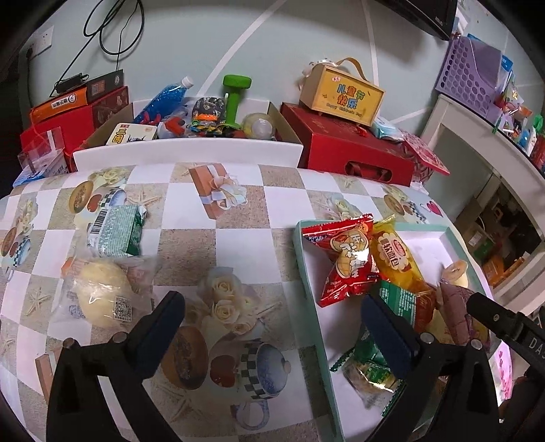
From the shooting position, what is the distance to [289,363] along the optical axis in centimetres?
14.6

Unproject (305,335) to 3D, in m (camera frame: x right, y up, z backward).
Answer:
(0.029, -0.087, -0.165)

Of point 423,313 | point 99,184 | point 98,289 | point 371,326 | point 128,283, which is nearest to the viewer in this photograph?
point 371,326

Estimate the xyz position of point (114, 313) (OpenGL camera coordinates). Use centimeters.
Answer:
(-11.1, -5.6, -11.1)

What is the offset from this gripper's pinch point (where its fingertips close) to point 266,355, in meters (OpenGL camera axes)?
(-0.003, -0.062, -0.017)

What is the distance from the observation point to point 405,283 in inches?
6.71

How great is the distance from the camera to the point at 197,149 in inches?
10.95

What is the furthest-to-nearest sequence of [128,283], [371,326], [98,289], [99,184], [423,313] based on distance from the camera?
[99,184] > [423,313] > [128,283] > [98,289] > [371,326]

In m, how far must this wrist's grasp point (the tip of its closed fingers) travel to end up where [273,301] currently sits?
0.057

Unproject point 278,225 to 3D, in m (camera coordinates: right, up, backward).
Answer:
(0.008, 0.009, -0.239)

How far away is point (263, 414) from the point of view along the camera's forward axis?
112 mm

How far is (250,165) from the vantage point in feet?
0.965

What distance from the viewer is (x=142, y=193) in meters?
0.215

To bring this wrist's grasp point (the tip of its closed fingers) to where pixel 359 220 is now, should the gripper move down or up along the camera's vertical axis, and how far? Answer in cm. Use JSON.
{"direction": "up", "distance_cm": 4.8}

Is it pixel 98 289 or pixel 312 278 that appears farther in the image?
pixel 312 278

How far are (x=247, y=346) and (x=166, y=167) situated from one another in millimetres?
240

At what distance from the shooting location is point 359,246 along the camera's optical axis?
164mm

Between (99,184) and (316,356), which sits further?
(99,184)

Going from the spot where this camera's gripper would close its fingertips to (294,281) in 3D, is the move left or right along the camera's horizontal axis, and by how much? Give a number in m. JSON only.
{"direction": "right", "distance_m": 0.022}

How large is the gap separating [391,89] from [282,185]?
2.008ft

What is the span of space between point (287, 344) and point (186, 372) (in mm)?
85

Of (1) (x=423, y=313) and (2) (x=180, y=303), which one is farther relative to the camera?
(1) (x=423, y=313)

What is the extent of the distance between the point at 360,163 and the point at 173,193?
0.382 m

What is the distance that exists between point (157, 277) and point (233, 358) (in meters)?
0.098

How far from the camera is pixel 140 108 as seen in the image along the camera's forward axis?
16.70 inches

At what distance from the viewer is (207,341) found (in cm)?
14.4

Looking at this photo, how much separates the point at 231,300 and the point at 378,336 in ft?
0.413
